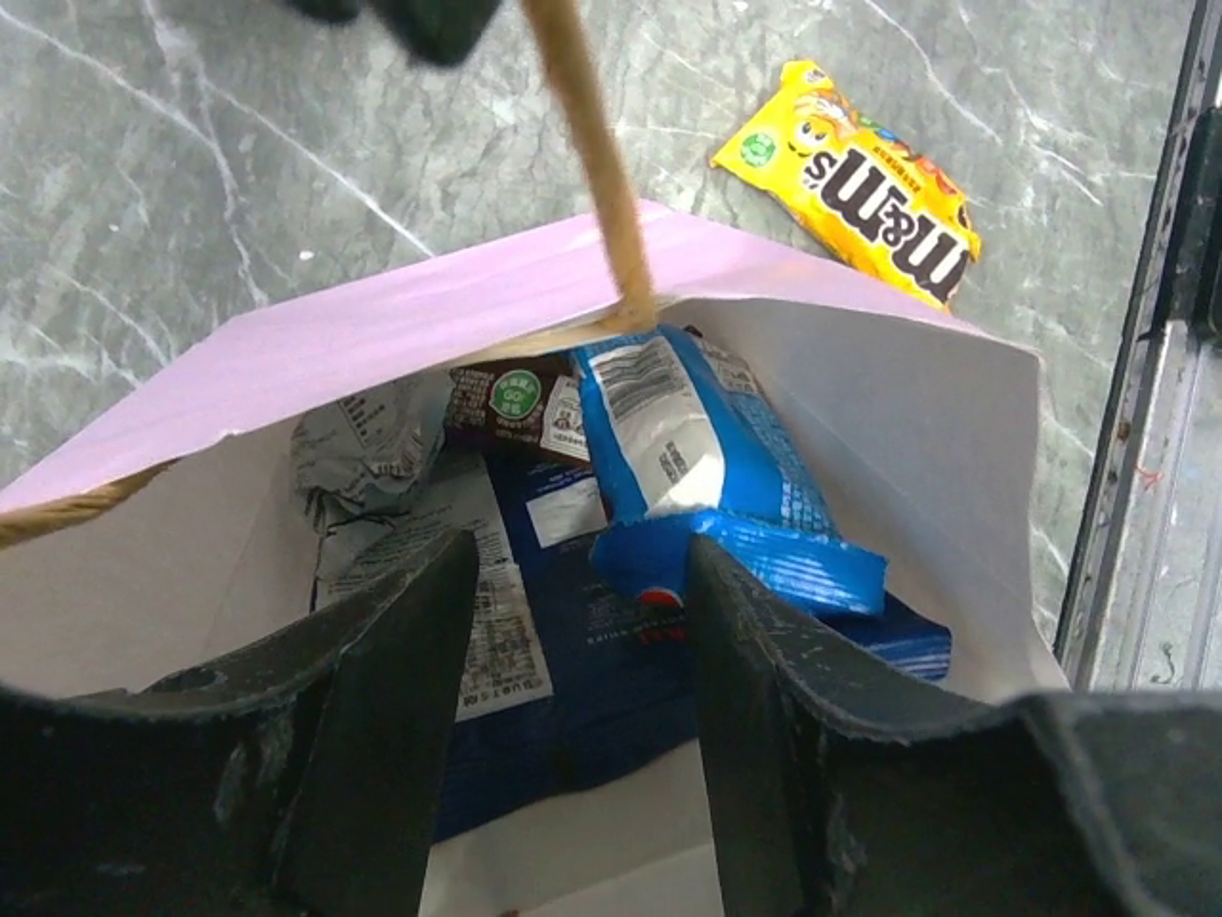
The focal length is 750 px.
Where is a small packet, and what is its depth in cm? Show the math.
Pixel: (860, 190)
Opposite edges: (760, 110), (967, 264)
Apparent size = √((967 − 760)² + (264 − 110)²) = 258 px
True size ≈ 10.7 cm
Depth = focal length × true size / apparent size = 750 × 10.7 / 258 = 31.1 cm
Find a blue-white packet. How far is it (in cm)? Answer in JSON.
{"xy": [694, 453], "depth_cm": 14.7}
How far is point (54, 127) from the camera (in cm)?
29.7
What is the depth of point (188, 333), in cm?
29.2
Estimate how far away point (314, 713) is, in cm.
7.4
